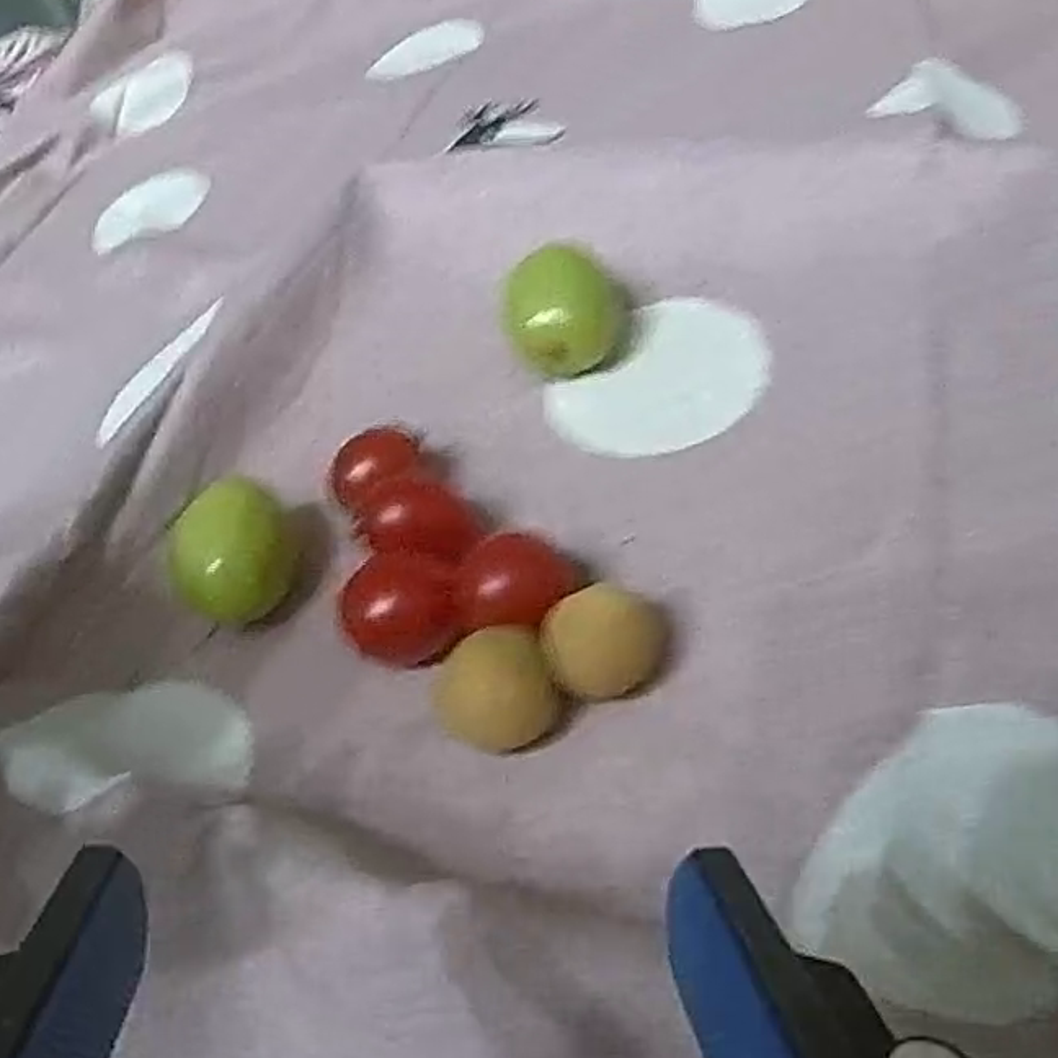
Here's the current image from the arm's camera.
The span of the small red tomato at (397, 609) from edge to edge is 3cm.
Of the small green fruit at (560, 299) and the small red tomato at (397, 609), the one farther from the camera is the small green fruit.
